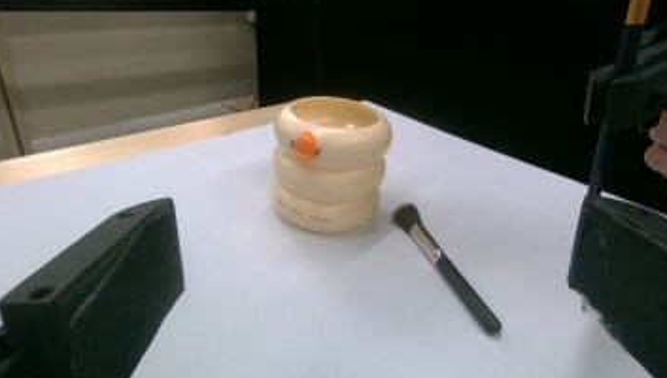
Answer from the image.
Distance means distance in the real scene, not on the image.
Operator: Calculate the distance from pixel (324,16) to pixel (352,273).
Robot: 140.4 centimetres
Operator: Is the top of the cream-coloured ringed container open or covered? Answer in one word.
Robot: Open
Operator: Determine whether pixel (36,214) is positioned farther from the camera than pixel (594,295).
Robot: yes
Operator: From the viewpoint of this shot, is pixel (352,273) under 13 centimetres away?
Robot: no
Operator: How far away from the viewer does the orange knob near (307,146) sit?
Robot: 31.8 centimetres
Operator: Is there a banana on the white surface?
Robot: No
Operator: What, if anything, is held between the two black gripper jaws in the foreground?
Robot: Nothing
